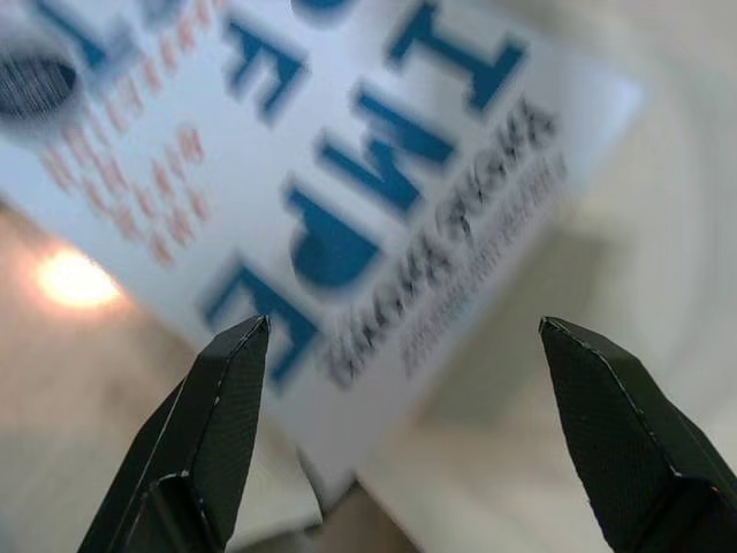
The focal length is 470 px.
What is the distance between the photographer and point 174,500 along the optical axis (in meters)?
0.064

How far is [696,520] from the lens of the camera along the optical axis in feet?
0.216

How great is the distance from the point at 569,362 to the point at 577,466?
2.1 centimetres

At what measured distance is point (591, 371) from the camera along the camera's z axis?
8.6cm

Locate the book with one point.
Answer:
[347,172]

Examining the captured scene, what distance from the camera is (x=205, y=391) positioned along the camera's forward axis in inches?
2.99

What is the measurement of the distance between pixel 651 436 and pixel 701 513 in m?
0.011

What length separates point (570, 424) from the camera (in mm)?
97

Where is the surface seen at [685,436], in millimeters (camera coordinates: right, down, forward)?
(48, 26, 70)

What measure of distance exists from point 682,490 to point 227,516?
0.228 ft

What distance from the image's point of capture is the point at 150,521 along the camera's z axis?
0.061m

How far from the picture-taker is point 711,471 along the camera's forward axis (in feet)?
0.213

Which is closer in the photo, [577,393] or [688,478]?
[688,478]

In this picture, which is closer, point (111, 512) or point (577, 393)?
point (111, 512)

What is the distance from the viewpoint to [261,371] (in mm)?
103

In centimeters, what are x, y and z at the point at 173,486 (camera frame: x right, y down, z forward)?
(-2.7, 3.0, 6.3)
